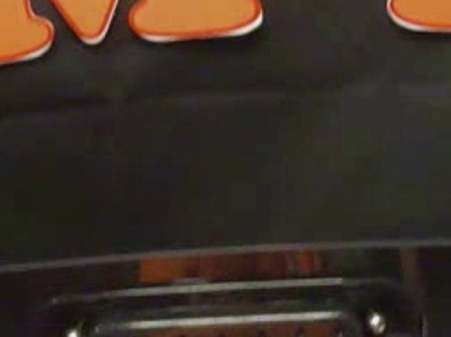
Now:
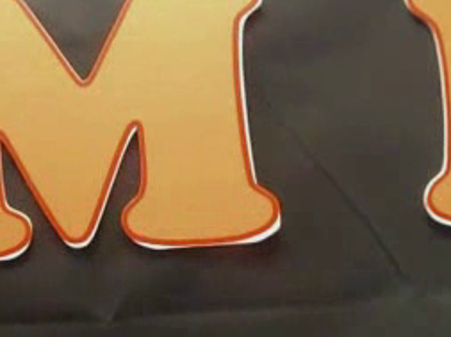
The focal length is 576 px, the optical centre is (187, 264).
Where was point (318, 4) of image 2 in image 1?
out of view
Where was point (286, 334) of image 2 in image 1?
[272, 114]
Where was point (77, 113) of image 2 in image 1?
out of view
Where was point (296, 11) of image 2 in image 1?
out of view
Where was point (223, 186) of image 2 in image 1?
out of view
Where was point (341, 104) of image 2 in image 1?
out of view
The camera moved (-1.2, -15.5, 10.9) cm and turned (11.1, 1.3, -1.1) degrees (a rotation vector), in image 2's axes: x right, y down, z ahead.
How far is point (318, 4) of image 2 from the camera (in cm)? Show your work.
In image 1: out of view, so can't triangulate
Depth by eye ≈ 53.3 cm
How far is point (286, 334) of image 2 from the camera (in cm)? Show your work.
In image 1: (272, 114)
Lens distortion: too large to triangulate
Depth by eye ≈ 58.0 cm
